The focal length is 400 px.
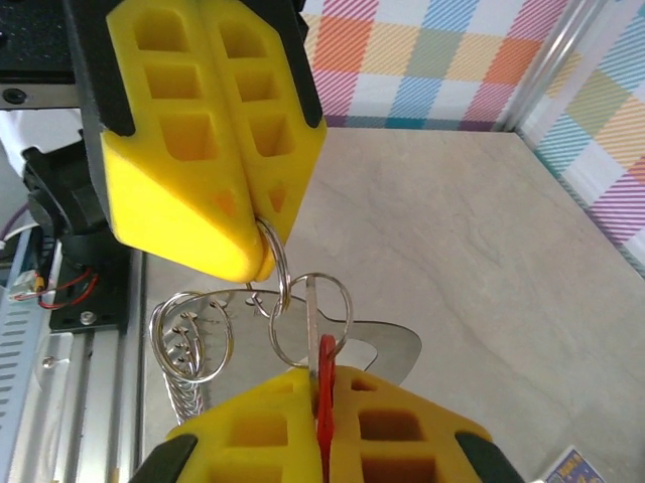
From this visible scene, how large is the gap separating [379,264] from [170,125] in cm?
45.8

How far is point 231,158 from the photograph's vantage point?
0.083 m

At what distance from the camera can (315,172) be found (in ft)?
2.024

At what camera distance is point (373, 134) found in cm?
71.8

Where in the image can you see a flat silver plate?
(393, 347)

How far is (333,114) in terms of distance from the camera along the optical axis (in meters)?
0.755

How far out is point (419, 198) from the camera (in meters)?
0.623

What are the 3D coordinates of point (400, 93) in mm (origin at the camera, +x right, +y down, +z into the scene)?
(158, -287, 755)

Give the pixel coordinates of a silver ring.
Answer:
(312, 316)

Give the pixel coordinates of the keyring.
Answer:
(276, 255)

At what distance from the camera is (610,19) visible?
66.8 centimetres

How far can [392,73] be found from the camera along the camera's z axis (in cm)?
71.7

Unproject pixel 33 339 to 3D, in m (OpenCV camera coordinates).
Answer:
(-0.273, 0.093, 0.376)

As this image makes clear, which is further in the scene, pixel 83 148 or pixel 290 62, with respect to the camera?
pixel 83 148

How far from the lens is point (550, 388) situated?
1.469 feet

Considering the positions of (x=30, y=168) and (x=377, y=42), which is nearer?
(x=30, y=168)

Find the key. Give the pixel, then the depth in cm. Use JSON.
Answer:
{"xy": [326, 387], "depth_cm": 7.7}

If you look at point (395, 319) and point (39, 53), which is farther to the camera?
point (395, 319)

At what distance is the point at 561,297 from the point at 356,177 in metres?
0.340

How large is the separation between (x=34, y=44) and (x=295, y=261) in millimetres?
404

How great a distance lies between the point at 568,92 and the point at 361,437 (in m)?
0.879
